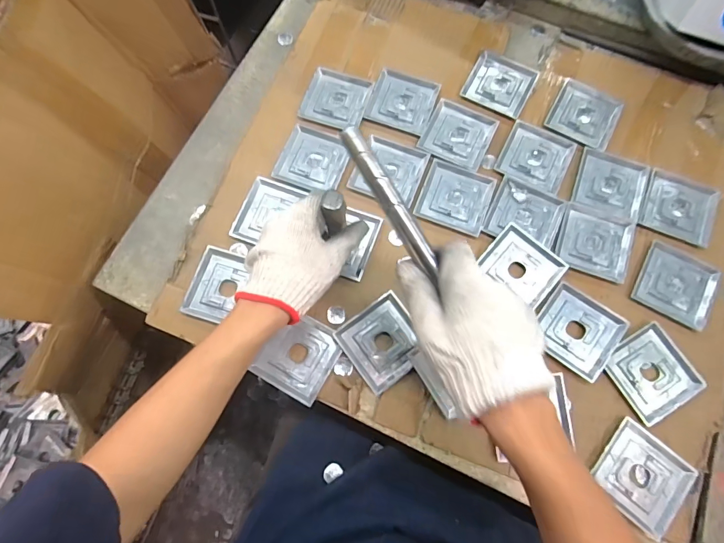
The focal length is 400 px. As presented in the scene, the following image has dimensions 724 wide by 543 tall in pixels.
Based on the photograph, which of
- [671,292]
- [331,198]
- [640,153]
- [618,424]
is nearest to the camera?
[331,198]

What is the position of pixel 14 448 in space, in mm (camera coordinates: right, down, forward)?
(-638, 325, 738)

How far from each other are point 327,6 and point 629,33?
1.516 feet

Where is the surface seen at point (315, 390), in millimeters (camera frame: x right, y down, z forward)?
(-54, 139, 470)

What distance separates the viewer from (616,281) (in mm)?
510

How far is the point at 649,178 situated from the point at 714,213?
0.093 m

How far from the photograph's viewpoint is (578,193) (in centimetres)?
54.7

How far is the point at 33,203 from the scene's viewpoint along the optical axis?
52.4 centimetres

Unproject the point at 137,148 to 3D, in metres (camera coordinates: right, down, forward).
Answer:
(-0.369, -0.204, 0.662)

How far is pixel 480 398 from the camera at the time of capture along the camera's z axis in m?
0.275

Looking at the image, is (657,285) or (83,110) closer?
(657,285)

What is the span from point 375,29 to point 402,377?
52.3 centimetres

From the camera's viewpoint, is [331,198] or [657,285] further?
[657,285]

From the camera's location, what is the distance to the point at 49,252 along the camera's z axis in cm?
56.1

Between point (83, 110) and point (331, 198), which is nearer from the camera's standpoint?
point (331, 198)

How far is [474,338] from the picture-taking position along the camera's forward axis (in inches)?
11.09

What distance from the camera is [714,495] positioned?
44.4 cm

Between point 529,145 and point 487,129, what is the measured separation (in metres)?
0.064

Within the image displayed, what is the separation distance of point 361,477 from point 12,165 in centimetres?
56.4

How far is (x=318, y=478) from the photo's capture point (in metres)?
0.477

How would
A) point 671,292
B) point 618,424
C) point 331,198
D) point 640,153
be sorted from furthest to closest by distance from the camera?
point 640,153 > point 671,292 > point 618,424 > point 331,198

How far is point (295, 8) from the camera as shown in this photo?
63.4 centimetres

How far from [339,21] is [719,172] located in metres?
0.597
